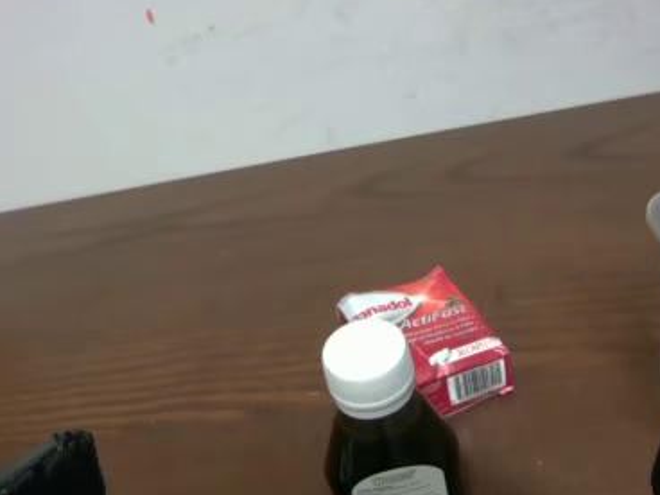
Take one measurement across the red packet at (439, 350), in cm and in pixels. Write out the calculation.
Actual size ≈ 8.3 cm
Opposite edges: (387, 289), (482, 401)
Size in pixels = √((482 − 387)² + (401 − 289)²) = 147 px
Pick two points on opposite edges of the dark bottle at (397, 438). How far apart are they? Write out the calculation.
Actual size ≈ 4.8 cm
Opposite edges: (327, 448), (452, 432)
Size in pixels = √((452 − 327)² + (448 − 432)²) = 126 px
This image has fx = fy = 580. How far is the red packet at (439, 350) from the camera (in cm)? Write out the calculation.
Distance = focal length × actual size ÷ size in pixels = 580 × 8.3 ÷ 147 = 32.7 cm
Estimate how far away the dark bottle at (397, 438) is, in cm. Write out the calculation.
Distance = focal length × actual size ÷ size in pixels = 580 × 4.8 ÷ 126 = 22.1 cm
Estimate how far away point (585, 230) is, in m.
0.416
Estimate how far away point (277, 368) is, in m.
0.360
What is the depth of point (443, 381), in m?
0.291
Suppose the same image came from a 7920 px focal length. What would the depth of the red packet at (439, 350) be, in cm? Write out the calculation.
Distance = focal length × actual size ÷ size in pixels = 7920 × 8.3 ÷ 147 = 447.2 cm
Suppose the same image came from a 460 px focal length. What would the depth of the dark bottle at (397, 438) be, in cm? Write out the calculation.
Distance = focal length × actual size ÷ size in pixels = 460 × 4.8 ÷ 126 = 17.5 cm
